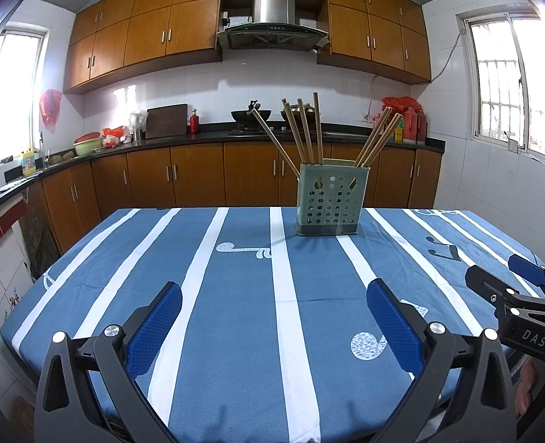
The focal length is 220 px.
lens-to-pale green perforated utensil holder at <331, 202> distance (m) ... 0.41
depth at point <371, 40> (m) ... 1.30
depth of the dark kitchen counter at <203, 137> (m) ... 1.43
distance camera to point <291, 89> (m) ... 1.78
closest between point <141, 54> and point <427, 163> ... point <141, 54>
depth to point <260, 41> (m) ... 1.40
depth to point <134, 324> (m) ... 0.07
